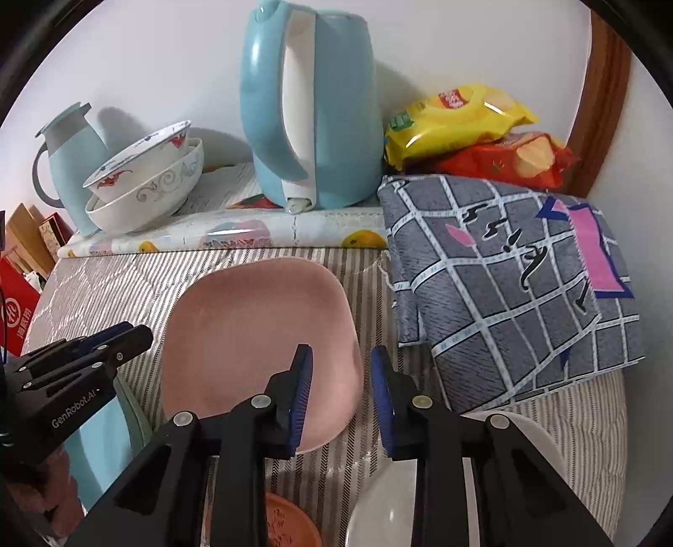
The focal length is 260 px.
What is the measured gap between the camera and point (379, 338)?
0.617 ft

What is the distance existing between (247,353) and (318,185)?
156 mm

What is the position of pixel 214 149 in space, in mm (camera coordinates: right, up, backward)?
(-206, 223, -341)

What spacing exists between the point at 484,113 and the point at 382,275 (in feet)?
0.68

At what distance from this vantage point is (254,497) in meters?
0.04

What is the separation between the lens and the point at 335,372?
154mm

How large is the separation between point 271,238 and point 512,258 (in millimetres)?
203

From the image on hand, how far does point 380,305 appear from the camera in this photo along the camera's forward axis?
0.20 meters

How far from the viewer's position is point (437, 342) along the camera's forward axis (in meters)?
0.14

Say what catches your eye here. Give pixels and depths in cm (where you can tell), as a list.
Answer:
- blue kettle (311, 109): 17.1 cm
- pink square plate (261, 337): 17.7 cm
- grey checked blanket (505, 285): 15.9 cm
- blue jug (72, 155)
- orange dish (290, 526)
- white bowl (391, 501)

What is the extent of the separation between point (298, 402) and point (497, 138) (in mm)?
289

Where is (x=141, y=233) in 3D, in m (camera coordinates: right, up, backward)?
(-0.247, 0.066, -0.244)

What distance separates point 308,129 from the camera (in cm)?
18.3

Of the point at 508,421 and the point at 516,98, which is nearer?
the point at 508,421

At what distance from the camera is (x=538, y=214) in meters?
0.16

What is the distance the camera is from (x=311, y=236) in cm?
22.0

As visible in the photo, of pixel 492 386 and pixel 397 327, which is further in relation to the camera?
pixel 397 327

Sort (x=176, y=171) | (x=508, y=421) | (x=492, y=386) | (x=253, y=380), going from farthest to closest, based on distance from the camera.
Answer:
1. (x=176, y=171)
2. (x=253, y=380)
3. (x=492, y=386)
4. (x=508, y=421)
